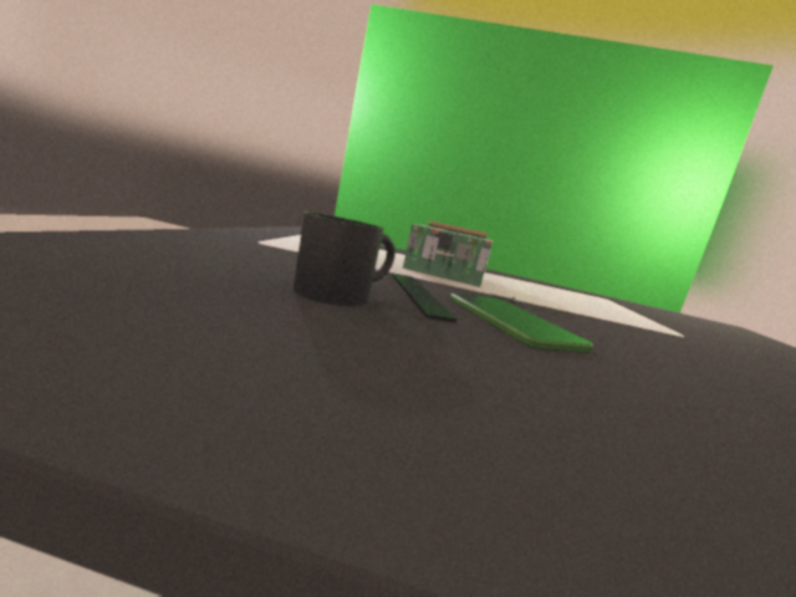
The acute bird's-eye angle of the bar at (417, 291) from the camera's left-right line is 80°.
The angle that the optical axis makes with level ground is 12°.
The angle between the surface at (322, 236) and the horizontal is 89°.
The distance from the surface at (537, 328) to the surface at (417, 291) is 14 centimetres.
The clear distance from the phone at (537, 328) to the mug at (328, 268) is 8 centimetres.
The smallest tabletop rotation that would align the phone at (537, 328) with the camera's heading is 24°.
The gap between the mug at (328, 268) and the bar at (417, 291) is 3 centimetres.
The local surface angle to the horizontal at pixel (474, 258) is 90°.
